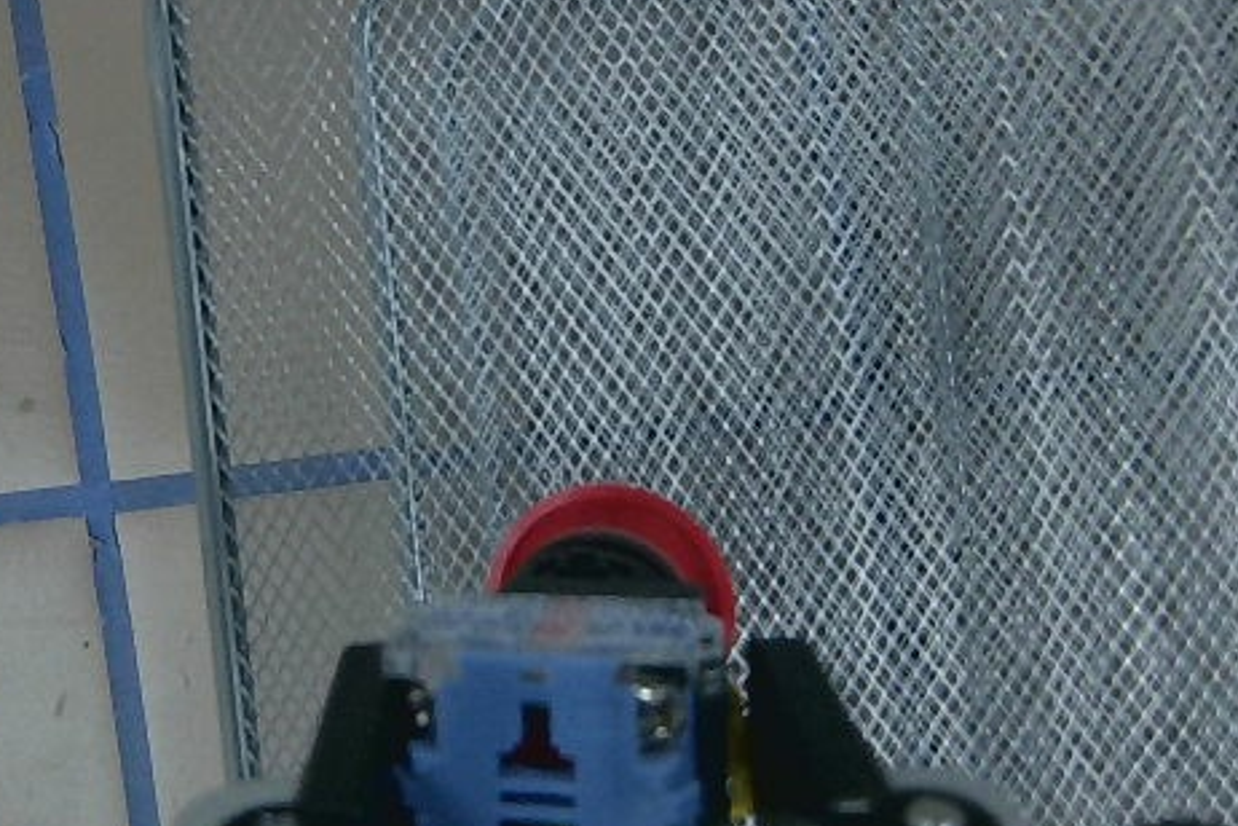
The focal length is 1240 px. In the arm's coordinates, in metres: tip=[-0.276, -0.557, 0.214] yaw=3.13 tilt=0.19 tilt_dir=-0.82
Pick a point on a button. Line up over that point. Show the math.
Button: pixel (609, 551)
Going straight down, the gripper lands at: (573, 723)
Offset right in the picture ≈ 0.004 m
Offset up in the picture ≈ 0.017 m
Picture right, in the arm's axes = (cos(yaw), sin(yaw)) = (cos(3.13), sin(3.13)) = (-1.000, 0.012)
Picture up, in the arm's axes = (-sin(yaw), cos(yaw)) = (-0.012, -1.000)
Move = offset right × picture right + offset up × picture up = 0.004 × (-1.000, 0.012) + 0.017 × (-0.012, -1.000) = (-0.004, -0.017) m
Target = tip + move = (-0.276, -0.557) + (-0.004, -0.017) = (-0.280, -0.574) m
Length of the move = √((-0.004)² + (-0.017)²) = 0.017 m
Lined up already (within 0.02 m)? 0.017 < 0.02, so yes
